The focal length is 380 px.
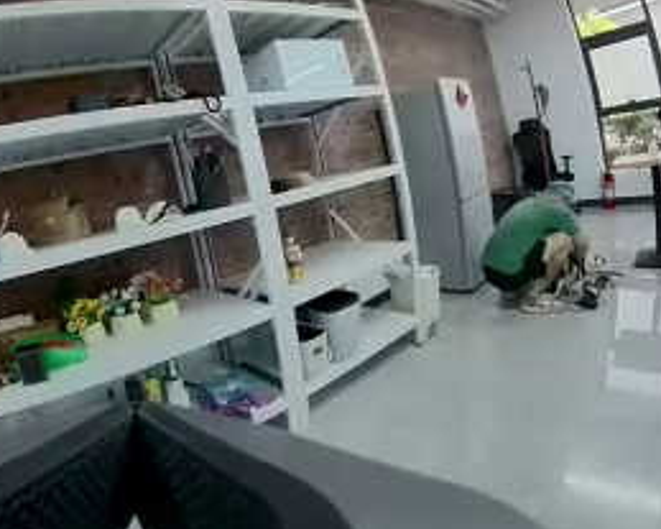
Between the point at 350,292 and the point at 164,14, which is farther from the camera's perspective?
the point at 350,292

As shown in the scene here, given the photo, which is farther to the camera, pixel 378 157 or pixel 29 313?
pixel 378 157

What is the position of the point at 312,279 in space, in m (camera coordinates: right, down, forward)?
(-0.078, 0.069, 1.821)

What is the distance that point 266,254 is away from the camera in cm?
148.5

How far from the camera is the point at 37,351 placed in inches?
35.90

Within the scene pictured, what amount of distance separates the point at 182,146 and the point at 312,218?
103.4cm

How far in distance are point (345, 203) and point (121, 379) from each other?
1.906 metres

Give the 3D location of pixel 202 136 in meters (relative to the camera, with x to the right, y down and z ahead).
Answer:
(-0.632, -0.678, 1.908)

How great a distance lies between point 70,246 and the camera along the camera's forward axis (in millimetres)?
942

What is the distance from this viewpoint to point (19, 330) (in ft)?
3.771

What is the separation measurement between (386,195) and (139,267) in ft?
6.783

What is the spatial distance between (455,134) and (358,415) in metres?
1.963

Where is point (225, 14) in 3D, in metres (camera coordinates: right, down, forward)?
(-0.330, -0.977, 1.318)

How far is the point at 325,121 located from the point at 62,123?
1.848 m

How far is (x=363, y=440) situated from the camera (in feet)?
5.249

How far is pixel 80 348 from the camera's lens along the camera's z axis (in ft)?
3.560

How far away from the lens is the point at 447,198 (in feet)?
9.481

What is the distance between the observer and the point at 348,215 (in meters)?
2.868

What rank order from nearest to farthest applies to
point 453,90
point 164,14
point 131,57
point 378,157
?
1. point 164,14
2. point 131,57
3. point 453,90
4. point 378,157

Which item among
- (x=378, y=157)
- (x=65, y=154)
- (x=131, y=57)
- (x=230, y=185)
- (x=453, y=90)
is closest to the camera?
(x=65, y=154)

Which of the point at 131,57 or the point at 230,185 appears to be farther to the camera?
the point at 230,185

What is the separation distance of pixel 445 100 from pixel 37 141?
2.551 metres

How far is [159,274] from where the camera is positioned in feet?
5.901
